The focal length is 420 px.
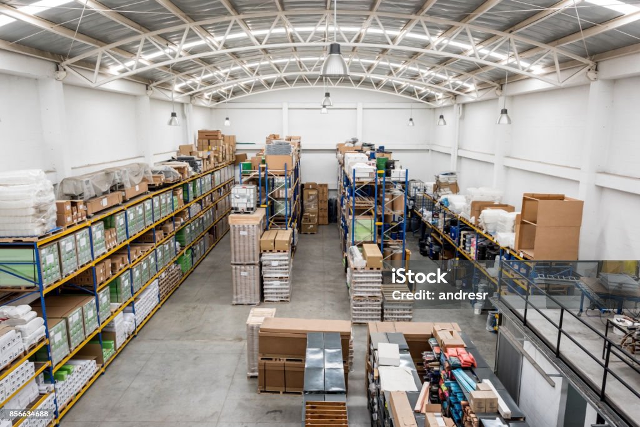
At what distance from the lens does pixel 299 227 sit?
68.7 ft

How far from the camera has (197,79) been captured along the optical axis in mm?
17453

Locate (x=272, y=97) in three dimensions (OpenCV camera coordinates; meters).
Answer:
(-2.70, -6.62, 23.95)

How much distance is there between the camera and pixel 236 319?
10.9m

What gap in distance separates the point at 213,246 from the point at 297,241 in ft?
11.8

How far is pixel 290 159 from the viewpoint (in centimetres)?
1390

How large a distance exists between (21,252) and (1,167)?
3.41 m

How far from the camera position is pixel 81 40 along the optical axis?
30.1ft

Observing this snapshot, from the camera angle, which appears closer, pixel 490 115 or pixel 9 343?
pixel 9 343

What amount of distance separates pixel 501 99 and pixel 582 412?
38.5 ft

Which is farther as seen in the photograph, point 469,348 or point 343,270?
point 343,270

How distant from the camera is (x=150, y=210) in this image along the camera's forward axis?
431 inches

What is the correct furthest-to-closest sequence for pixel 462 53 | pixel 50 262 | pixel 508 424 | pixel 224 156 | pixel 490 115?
pixel 224 156
pixel 490 115
pixel 462 53
pixel 50 262
pixel 508 424

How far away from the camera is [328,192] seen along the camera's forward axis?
24.0 m

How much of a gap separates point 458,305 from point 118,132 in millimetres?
12017

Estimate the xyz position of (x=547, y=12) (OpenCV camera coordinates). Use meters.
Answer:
(4.36, -3.85, 8.00)

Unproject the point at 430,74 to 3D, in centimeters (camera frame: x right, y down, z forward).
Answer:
(457, -577, 1733)

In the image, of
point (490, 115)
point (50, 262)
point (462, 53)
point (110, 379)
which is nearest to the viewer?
point (50, 262)

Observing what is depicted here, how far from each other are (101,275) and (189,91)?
1341 centimetres

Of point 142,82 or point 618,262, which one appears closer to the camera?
point 618,262

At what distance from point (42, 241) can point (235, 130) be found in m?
18.7

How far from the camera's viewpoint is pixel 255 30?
12156 millimetres

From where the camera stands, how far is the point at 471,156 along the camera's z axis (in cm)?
1808
